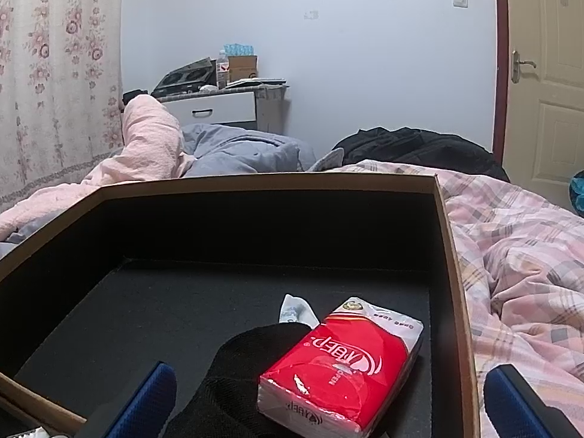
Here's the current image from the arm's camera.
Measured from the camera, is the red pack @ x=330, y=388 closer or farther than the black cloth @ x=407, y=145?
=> Closer.
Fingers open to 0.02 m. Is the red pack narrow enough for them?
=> Nope.
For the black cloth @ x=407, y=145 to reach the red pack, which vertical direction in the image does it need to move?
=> Down.
